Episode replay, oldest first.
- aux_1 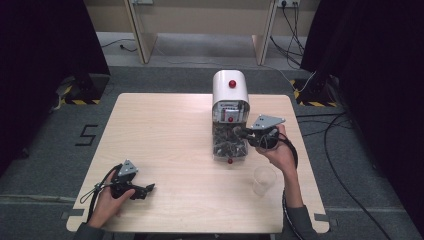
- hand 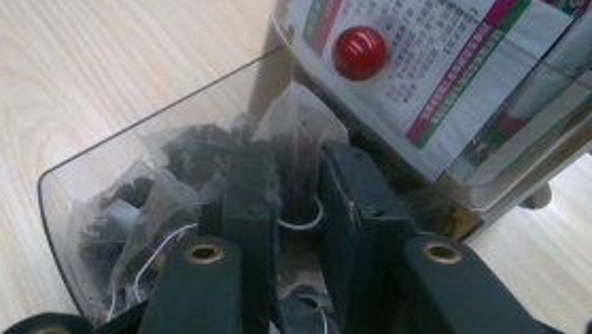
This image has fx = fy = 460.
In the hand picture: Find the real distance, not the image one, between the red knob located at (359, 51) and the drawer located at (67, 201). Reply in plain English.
Straight-line distance, the red knob located at (359, 51) to the drawer located at (67, 201): 5.3in.

